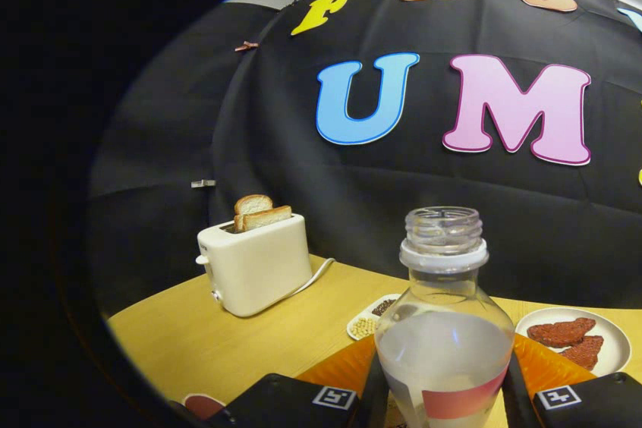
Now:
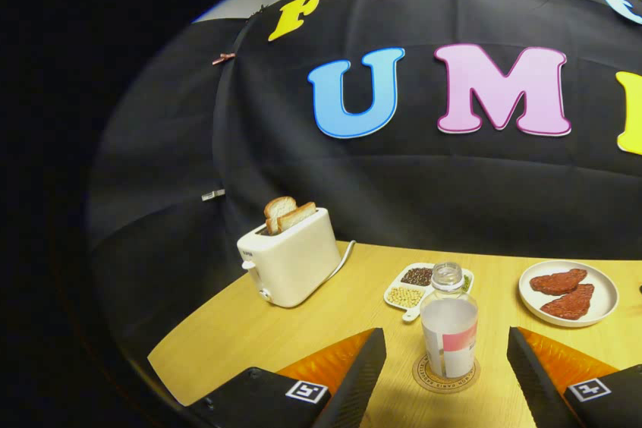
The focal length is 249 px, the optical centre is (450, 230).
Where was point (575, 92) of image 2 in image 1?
[597, 117]
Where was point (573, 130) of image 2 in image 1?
[592, 160]
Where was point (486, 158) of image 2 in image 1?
[492, 184]
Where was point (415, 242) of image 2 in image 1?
[398, 270]
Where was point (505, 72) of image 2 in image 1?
[523, 89]
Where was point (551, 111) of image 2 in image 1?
[570, 136]
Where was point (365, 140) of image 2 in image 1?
[363, 150]
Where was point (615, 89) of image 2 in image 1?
[640, 118]
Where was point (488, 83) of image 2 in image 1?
[504, 99]
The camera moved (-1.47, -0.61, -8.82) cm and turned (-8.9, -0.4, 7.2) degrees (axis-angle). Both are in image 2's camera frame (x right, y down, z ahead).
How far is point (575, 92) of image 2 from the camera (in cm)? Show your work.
Same point in image 1: (597, 117)
Lens distortion: too large to triangulate
Depth: about 49.2 cm
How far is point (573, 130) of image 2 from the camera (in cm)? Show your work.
Same point in image 1: (592, 160)
Lens distortion: too large to triangulate
Depth: about 54.0 cm
